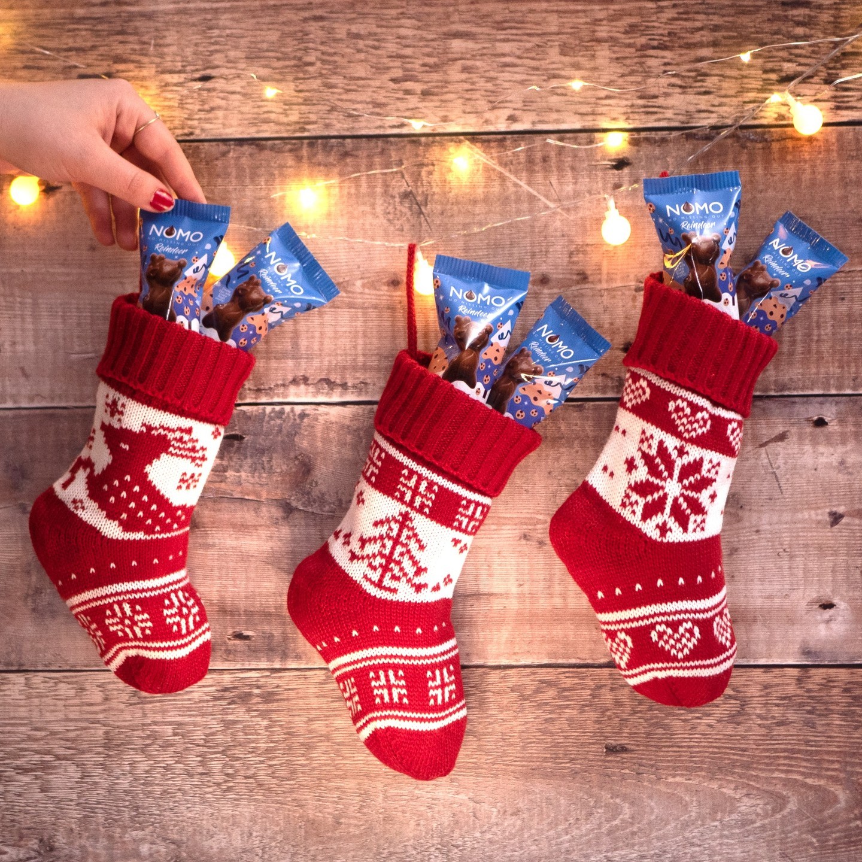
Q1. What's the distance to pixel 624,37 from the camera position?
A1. 74.4 centimeters

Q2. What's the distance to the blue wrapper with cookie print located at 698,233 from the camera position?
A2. 69.6 centimeters

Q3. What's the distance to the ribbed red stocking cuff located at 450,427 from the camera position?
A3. 68.7 centimeters

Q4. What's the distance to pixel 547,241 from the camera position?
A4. 75.0 centimeters

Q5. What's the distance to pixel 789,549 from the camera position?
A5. 75.1 centimeters

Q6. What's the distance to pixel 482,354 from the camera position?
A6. 69.9 centimeters

